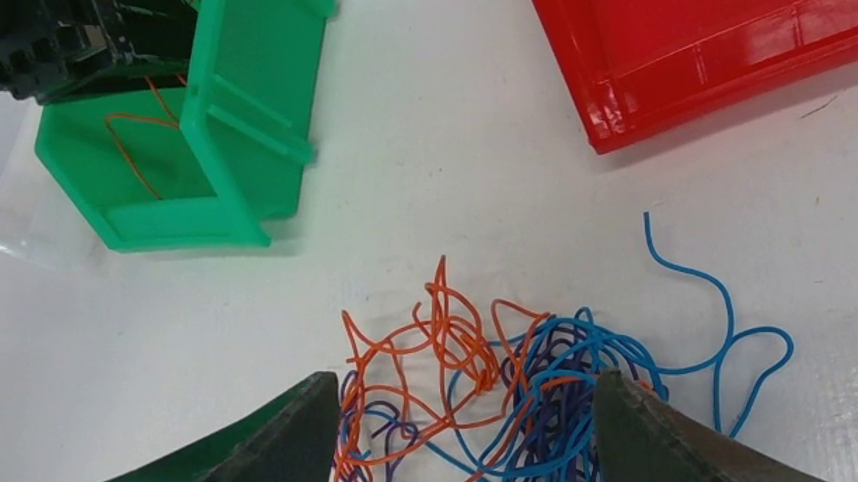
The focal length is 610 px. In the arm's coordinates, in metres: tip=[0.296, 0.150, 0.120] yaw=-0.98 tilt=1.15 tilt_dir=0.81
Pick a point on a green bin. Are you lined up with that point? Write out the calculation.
Green bin: at (241, 138)
Where the gripper would land, going straight down: (575, 404)
Error right in the picture ≈ -0.143 m
Error up in the picture ≈ 0.126 m
Picture right, in the arm's axes = (cos(yaw), sin(yaw)) = (cos(-0.98), sin(-0.98)) = (0.557, -0.830)
Picture up, in the arm's axes = (-sin(yaw), cos(yaw)) = (0.830, 0.557)
Move = error right × picture right + error up × picture up = -0.143 × (0.557, -0.830) + 0.126 × (0.830, 0.557) = (0.025, 0.189) m
New position = tip + move = (0.296, 0.150) + (0.025, 0.189) = (0.321, 0.339) m
Distance to move = √(0.025² + 0.189²) = 0.191 m
Lined up (within 0.02 m)? 0.191 ≥ 0.02, so no
